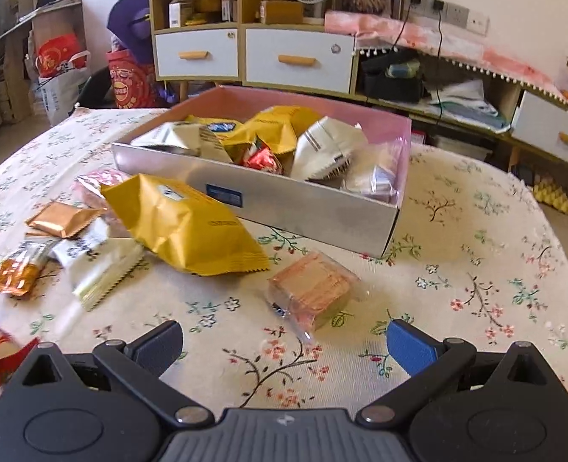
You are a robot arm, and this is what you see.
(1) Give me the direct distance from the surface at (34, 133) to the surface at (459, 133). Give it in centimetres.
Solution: 208.0
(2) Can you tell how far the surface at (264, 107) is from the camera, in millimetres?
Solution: 383
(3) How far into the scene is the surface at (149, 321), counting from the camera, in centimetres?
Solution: 16.9
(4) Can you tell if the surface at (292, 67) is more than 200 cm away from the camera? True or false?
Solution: false
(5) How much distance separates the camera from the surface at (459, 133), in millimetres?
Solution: 904
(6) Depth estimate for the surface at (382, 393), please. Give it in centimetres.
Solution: 14.2
